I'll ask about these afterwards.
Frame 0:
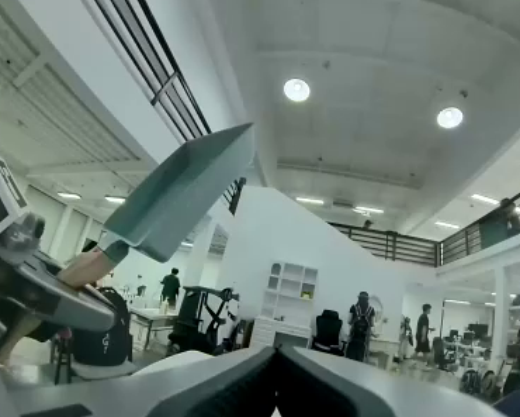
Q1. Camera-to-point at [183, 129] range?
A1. The scene depth at the point at [183, 129] is 11ft.

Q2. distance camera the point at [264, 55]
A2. The distance between the lens and the point at [264, 55] is 14ft.

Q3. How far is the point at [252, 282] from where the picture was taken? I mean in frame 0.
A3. Seen from the camera, the point at [252, 282] lies at a depth of 13ft.

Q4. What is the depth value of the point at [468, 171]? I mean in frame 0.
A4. The distance between the lens and the point at [468, 171] is 13ft.

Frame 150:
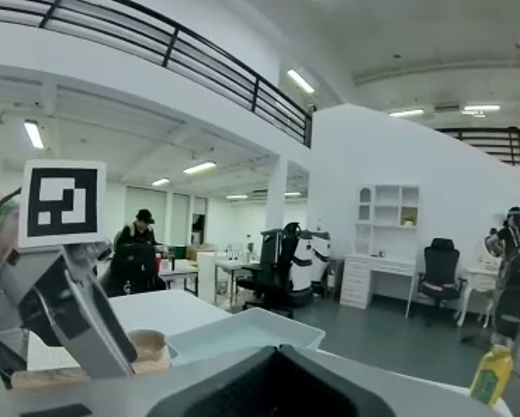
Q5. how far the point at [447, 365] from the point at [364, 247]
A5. Measured in 3D, the distance from the point at [447, 365] to the point at [364, 247] is 7ft.

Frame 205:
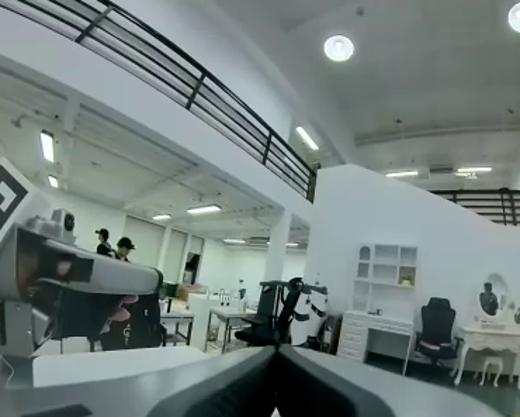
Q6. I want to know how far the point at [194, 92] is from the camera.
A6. The camera sees the point at [194, 92] at a depth of 9ft.

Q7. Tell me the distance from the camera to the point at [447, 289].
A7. From the lens, the point at [447, 289] is about 7ft away.

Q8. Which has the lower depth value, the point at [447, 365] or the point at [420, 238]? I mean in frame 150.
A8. Of the two, the point at [447, 365] and the point at [420, 238], the one nearest the camera is the point at [447, 365].

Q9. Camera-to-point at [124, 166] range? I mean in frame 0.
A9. Relative to the camera, the point at [124, 166] sits at a depth of 10ft.

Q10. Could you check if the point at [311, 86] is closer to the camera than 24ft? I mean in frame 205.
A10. yes

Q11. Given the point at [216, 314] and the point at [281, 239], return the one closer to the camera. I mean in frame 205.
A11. Of the point at [216, 314] and the point at [281, 239], the camera is closer to the point at [216, 314].

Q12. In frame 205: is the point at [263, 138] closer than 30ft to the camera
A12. yes

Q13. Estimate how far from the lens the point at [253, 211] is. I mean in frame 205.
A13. Seen from the camera, the point at [253, 211] lies at a depth of 15ft.

